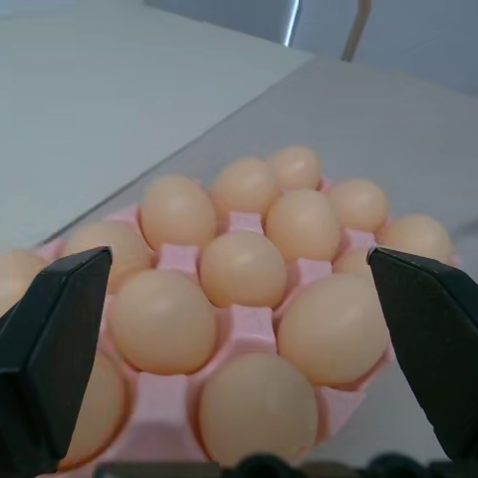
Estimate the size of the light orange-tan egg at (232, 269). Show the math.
Actual size ≈ 3.8 cm
Edges: (199, 269), (285, 269)
Size in pixels = 285 - 199 = 86 px
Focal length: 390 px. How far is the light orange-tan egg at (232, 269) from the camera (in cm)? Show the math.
Depth = focal length × actual size / size in pixels = 390 × 3.8 / 86 = 17.2 cm
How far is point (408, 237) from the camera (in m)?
0.203
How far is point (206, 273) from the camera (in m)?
0.167
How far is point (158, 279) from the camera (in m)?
0.146
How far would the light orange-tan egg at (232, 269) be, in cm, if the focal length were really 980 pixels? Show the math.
Depth = focal length × actual size / size in pixels = 980 × 3.8 / 86 = 43.3 cm
